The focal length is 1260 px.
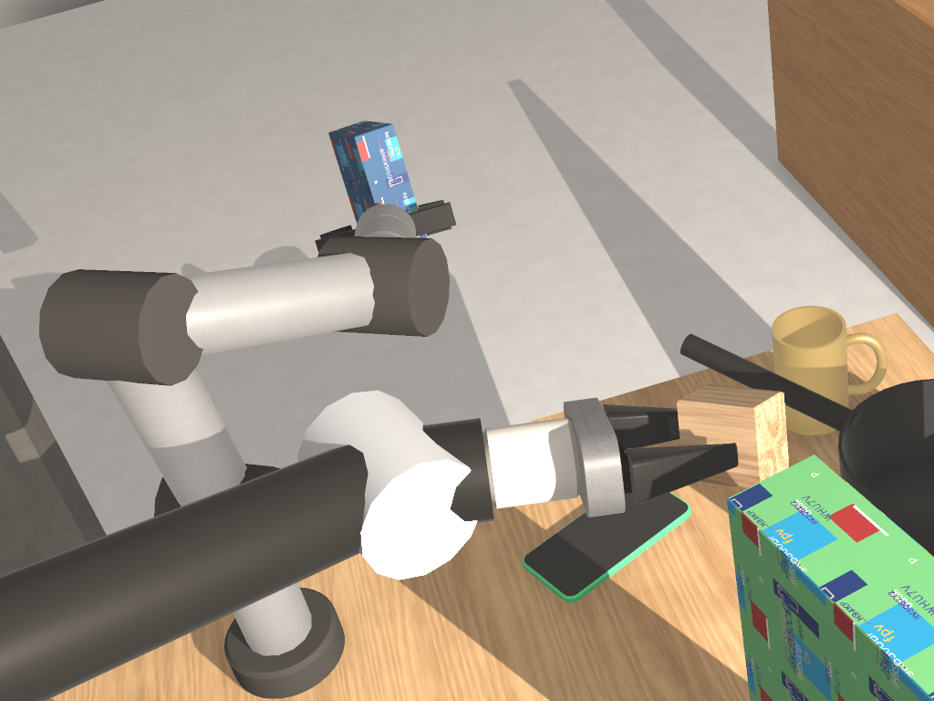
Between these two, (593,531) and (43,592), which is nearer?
(43,592)

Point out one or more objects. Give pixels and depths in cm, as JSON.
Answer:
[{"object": "mug", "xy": [820, 360], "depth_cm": 116.3}]

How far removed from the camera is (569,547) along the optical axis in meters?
1.16

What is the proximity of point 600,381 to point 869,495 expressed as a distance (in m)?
1.47

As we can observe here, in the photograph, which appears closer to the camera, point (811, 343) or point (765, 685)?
point (765, 685)

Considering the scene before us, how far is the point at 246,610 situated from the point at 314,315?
0.27 metres

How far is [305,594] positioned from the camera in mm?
1140

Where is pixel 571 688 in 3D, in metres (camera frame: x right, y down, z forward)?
(0.086, 0.279, 1.040)

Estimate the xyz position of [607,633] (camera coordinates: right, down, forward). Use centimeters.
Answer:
(12.1, 24.2, 107.8)

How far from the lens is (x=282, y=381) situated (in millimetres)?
2713

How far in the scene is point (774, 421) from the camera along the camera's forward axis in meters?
0.86

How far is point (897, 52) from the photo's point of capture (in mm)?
2214

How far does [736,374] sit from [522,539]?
0.827ft

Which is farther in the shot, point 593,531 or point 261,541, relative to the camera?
point 593,531

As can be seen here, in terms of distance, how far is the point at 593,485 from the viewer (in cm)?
82.7

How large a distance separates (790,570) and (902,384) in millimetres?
448

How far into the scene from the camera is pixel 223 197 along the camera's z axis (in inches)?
136.14

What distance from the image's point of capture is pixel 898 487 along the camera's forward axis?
1.14 m
